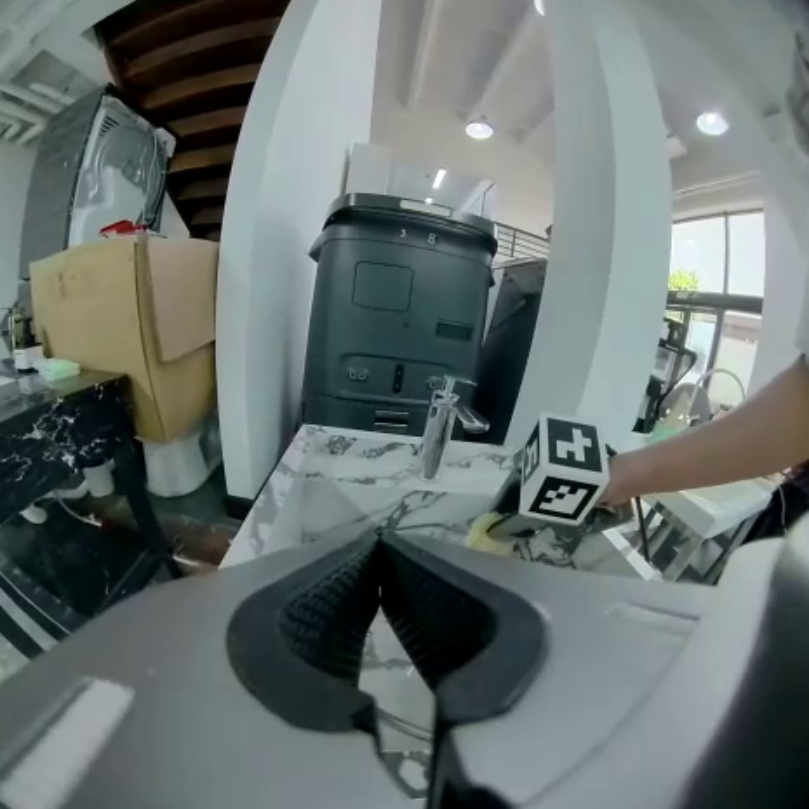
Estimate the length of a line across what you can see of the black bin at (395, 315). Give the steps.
True span ≈ 52.2 cm
Edge pixels: (312, 304), (485, 325)
Apparent span = √((485 - 312)² + (325 - 304)²) = 174 px
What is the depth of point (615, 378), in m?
0.453
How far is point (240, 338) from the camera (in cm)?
63.0
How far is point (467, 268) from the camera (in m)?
0.686
